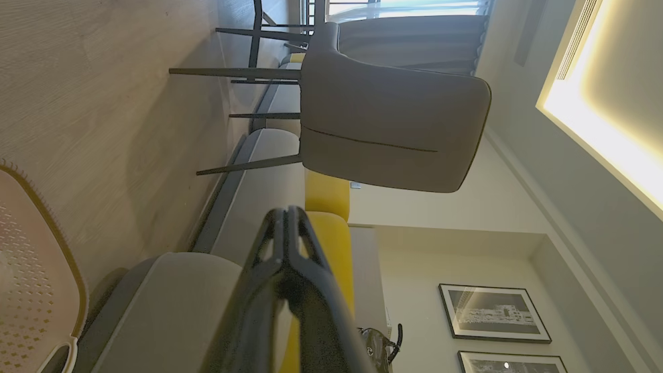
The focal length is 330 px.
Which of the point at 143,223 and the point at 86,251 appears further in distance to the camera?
the point at 143,223

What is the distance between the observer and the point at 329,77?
1.010 metres

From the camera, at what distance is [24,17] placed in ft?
1.516

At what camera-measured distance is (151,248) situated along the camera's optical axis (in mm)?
892

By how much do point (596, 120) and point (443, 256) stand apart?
4.991 feet

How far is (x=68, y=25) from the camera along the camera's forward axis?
1.819ft

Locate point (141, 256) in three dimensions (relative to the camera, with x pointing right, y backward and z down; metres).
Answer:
(-0.521, -0.844, 0.192)

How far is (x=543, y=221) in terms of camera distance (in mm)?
2917

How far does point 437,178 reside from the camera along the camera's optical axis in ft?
3.610

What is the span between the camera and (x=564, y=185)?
2948 mm

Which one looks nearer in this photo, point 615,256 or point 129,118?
point 129,118

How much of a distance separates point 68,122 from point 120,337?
423mm

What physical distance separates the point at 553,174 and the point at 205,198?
9.951 feet

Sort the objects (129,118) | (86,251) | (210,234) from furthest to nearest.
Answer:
(210,234), (129,118), (86,251)

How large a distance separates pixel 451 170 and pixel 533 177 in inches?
106.90

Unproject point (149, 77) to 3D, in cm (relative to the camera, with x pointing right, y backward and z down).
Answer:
(-51.0, -84.7, -30.6)

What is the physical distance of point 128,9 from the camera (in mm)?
736

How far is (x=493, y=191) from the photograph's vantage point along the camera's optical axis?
3.199m

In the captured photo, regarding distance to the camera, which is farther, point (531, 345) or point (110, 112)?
point (531, 345)

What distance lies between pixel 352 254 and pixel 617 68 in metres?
2.179

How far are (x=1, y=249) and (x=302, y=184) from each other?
131.8 centimetres

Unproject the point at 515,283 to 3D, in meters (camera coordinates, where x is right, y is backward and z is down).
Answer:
(1.500, -2.866, 0.792)

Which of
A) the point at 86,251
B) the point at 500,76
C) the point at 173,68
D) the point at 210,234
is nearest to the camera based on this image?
the point at 86,251
